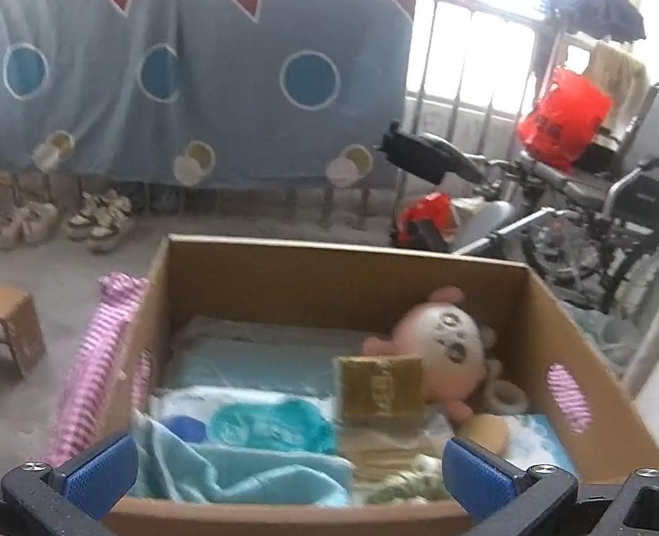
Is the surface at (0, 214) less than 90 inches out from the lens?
yep
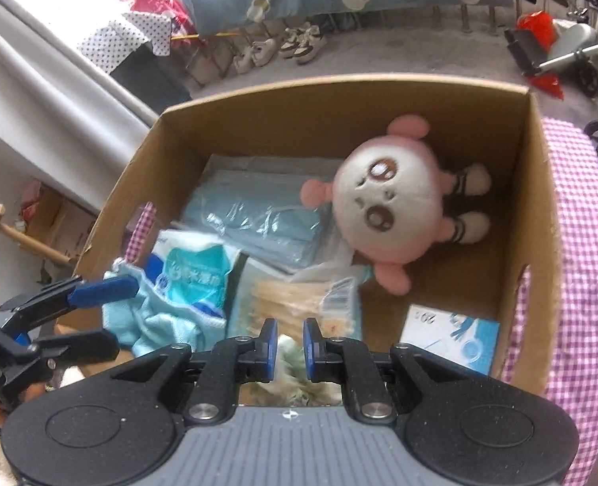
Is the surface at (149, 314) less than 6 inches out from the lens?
nope
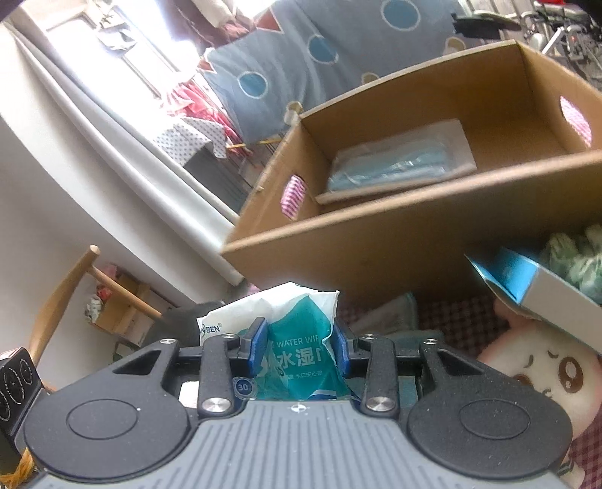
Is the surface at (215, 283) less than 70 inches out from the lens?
yep
